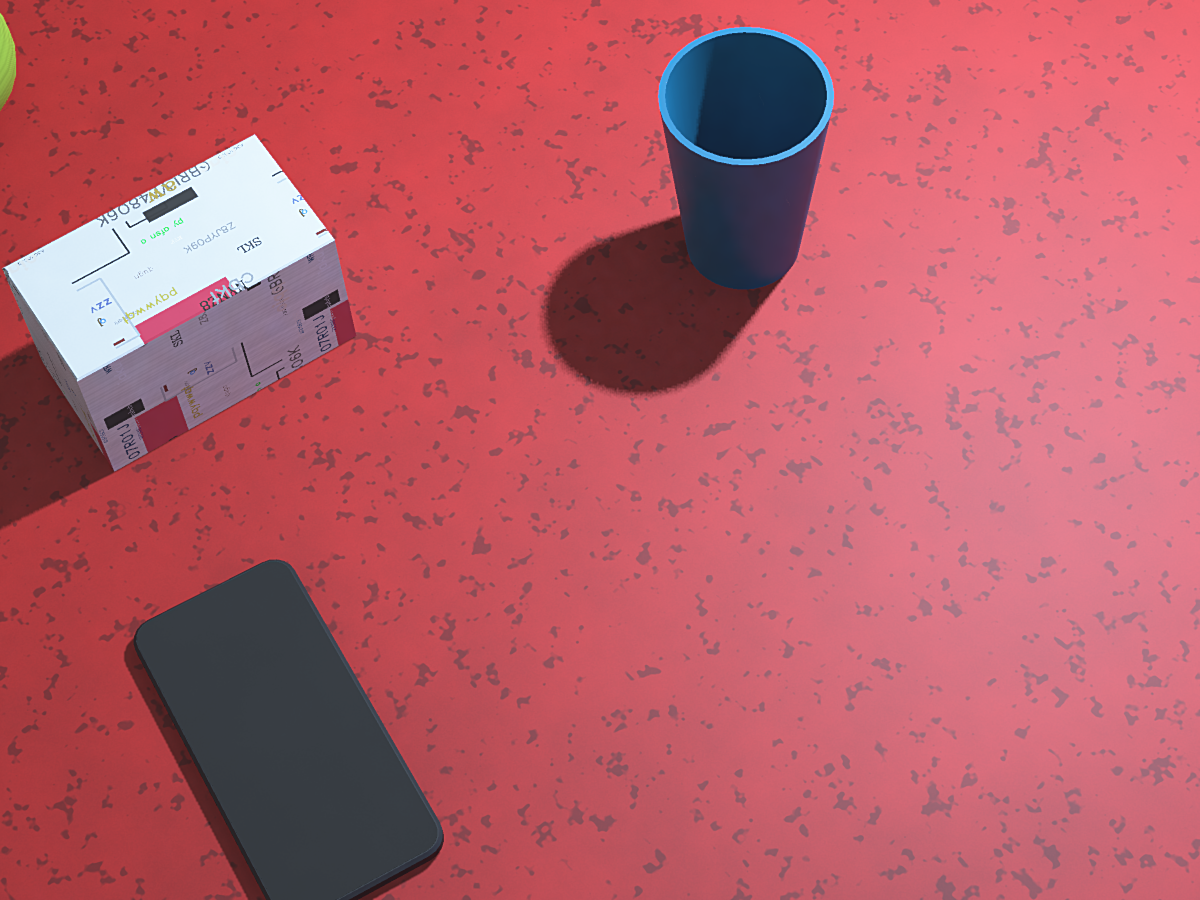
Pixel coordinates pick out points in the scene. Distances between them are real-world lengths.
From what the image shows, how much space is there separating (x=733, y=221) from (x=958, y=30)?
0.677 ft

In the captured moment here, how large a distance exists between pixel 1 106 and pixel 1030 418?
513mm

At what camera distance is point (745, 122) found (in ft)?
3.695

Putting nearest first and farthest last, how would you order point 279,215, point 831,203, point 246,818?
point 246,818 → point 279,215 → point 831,203

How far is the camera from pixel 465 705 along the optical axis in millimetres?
1042

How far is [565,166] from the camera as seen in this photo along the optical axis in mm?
1185

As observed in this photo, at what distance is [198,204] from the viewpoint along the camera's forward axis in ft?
3.561

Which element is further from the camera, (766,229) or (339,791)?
(766,229)

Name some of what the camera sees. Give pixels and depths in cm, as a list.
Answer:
- box (184, 300): 105.9 cm
- phone (287, 739): 102.8 cm

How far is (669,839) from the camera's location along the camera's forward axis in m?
1.007

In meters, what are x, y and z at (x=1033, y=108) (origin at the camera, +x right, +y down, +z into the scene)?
(0.211, -0.166, 1.192)

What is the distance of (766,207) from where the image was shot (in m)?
1.079

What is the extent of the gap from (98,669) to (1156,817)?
0.450 meters

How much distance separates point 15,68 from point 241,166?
168mm

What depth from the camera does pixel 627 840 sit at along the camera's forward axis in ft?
3.306

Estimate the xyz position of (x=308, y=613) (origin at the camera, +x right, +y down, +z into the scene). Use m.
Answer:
(-0.126, 0.070, 1.058)

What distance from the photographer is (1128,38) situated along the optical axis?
121.2cm

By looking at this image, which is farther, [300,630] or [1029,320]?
[1029,320]
